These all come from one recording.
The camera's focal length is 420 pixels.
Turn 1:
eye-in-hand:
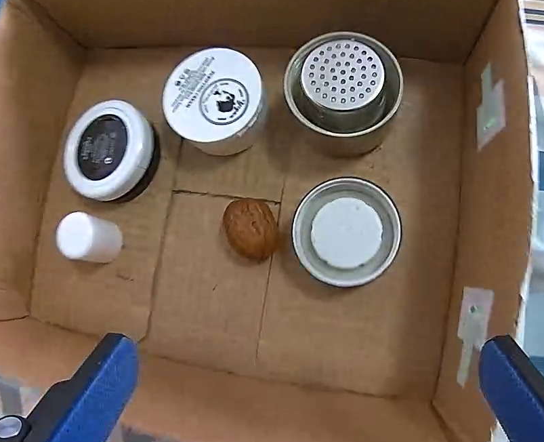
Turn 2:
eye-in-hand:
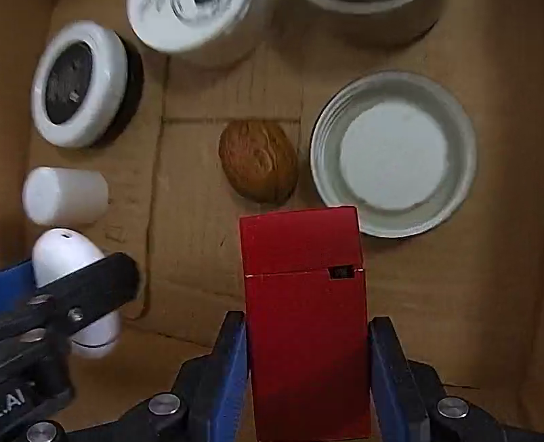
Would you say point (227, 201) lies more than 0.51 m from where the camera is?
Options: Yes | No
No
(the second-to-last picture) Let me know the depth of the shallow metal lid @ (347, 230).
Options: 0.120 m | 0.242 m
0.242 m
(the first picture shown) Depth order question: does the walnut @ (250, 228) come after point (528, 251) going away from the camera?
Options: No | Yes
Yes
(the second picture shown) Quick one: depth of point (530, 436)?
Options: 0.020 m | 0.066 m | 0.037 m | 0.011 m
0.066 m
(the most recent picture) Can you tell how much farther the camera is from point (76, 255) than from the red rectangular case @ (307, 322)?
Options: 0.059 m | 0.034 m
0.034 m
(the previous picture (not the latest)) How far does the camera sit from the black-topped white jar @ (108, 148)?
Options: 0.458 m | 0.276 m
0.276 m
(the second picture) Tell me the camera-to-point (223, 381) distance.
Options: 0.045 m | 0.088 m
0.088 m
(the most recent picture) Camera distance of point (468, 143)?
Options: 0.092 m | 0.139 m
0.139 m
